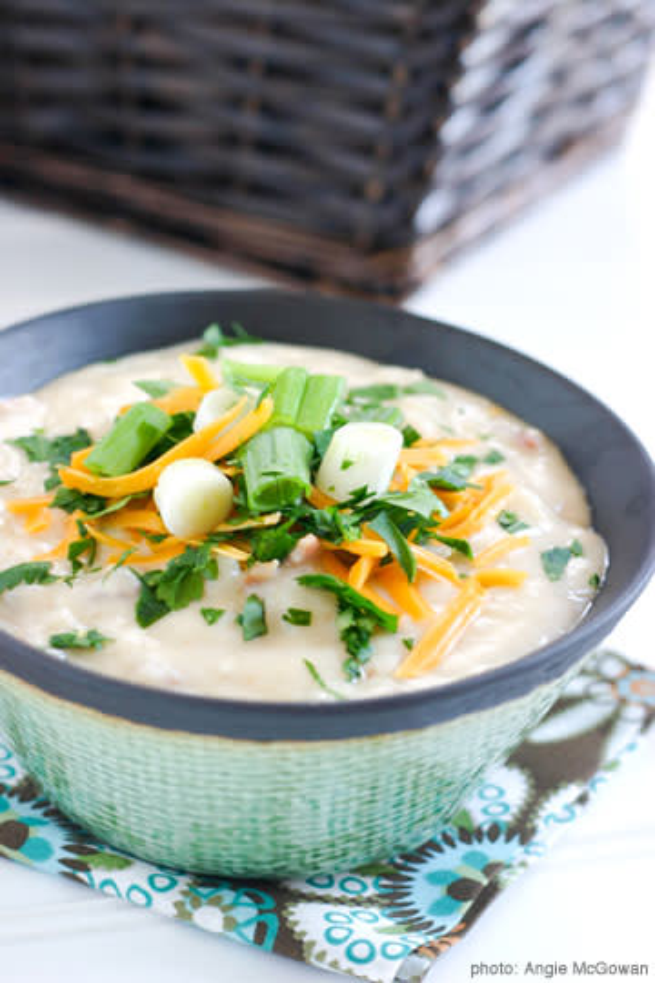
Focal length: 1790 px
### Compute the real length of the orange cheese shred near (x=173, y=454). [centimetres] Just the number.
4.5

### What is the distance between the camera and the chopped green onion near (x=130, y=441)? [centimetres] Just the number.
37.6

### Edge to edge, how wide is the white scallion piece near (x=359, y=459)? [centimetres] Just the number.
1.6

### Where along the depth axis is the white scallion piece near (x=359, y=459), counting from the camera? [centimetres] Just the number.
36.4

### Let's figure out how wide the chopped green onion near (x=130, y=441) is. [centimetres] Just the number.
0.9

